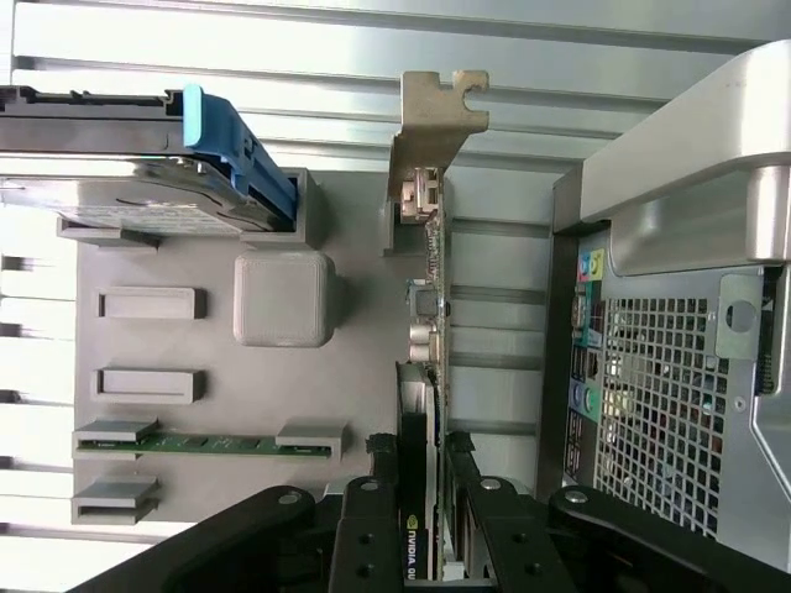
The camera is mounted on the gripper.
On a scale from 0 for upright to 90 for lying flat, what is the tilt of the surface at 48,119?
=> ~88 deg
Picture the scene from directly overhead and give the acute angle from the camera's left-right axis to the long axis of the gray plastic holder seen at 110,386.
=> ~0 deg
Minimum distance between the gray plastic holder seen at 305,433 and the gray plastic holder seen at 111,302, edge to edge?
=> ~78 mm
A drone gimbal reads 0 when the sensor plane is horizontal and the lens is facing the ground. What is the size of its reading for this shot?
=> ~2 deg
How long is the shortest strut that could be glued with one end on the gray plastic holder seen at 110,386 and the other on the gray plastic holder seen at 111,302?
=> ~28 mm
